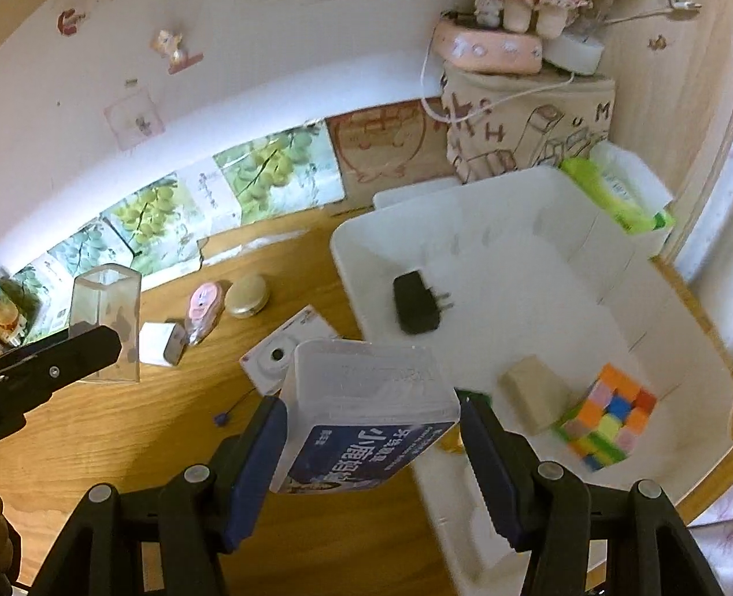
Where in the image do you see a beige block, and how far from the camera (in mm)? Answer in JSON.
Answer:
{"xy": [535, 392], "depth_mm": 249}

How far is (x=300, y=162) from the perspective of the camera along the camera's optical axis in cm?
46.1

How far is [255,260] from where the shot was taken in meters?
0.429

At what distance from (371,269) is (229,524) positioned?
0.983ft

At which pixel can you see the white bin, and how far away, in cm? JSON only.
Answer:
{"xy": [352, 248], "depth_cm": 32.1}

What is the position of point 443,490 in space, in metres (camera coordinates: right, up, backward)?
(0.058, -0.146, -0.238)

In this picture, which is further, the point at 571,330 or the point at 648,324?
the point at 571,330

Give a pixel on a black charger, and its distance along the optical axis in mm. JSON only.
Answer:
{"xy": [416, 303], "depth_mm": 319}

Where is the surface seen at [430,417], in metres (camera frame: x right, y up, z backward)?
(0.020, -0.038, -0.108)

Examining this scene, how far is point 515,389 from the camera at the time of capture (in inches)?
10.15

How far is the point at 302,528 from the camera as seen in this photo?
0.788 ft

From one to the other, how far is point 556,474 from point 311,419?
69 millimetres

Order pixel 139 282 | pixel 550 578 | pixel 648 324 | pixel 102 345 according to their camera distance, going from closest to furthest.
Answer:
1. pixel 550 578
2. pixel 102 345
3. pixel 139 282
4. pixel 648 324

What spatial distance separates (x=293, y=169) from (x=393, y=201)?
0.531 ft

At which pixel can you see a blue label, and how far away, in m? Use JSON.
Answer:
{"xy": [360, 458], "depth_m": 0.122}

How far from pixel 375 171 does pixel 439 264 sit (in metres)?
0.199

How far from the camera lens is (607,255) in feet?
0.905

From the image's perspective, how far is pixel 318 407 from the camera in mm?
100

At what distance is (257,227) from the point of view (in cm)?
46.9

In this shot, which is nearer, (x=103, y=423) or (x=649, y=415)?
(x=649, y=415)

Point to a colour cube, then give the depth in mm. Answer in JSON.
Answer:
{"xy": [604, 418], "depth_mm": 197}

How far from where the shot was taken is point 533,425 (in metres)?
0.239
